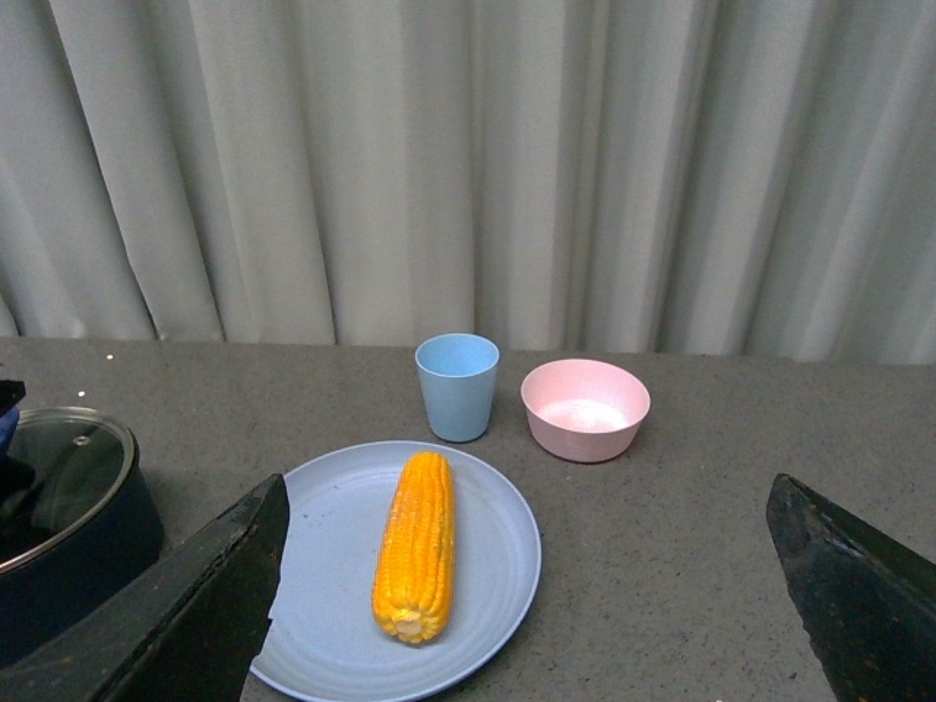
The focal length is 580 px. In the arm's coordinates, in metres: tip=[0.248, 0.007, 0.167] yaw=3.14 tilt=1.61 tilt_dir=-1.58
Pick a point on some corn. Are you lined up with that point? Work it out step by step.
Corn: at (411, 598)
Spot straight below the gripper: below the image
Error right in the image: about -0.049 m
Error up in the image: about 0.166 m
Image right, in the arm's axes = (cos(yaw), sin(yaw)) = (cos(3.14), sin(3.14)) = (-1.000, 0.002)
Image up, in the arm's axes = (-sin(yaw), cos(yaw)) = (-0.002, -1.000)
Move = error right * image right + error up * image up = -0.049 * (-1.000, 0.002) + 0.166 * (-0.002, -1.000) = (0.049, -0.166) m
Goal = tip + move = (0.248, 0.007) + (0.049, -0.166) = (0.297, -0.159) m
Distance to move = sqrt(0.049^2 + (-0.166)^2) = 0.173 m
Lined up (within 0.02 m)? 0.173 >= 0.02, so no
